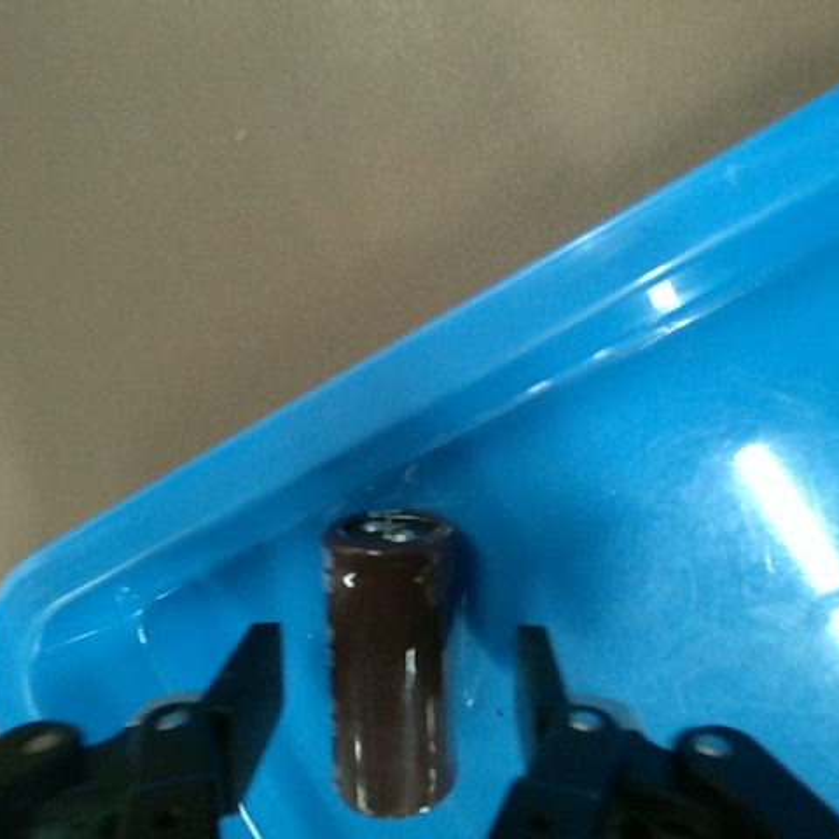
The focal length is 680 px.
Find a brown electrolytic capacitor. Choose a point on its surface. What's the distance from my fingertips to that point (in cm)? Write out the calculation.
Where the fingertips would meet: at (396, 683), depth ≈ 16.4 cm
Brown electrolytic capacitor: at (390, 612), depth ≈ 12.8 cm
Ahead = object depth − fingertip depth = 12.8 − 16.4 = -3.6 cm
Right of the fingertips ≈ 0.1 cm
Down from the fingertips ≈ -2.7 cm
Total distance = √(ahead² + right² + down²) = √((-3.6)² + 0.1² + (-2.7)²) = 4.5 cm
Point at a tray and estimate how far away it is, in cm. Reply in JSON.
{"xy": [574, 332], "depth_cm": 12.4}
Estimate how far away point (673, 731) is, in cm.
15.7
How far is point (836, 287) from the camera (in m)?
0.137
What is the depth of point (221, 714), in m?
0.121
